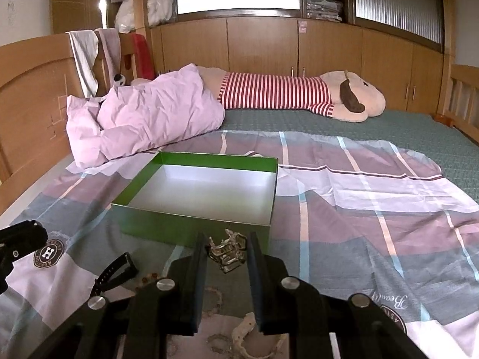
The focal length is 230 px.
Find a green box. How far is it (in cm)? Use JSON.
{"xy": [180, 196], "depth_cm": 50.2}
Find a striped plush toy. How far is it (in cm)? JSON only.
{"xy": [342, 96], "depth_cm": 90.9}
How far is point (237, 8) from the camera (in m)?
1.061
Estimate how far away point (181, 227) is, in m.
0.352
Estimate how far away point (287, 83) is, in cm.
101.2
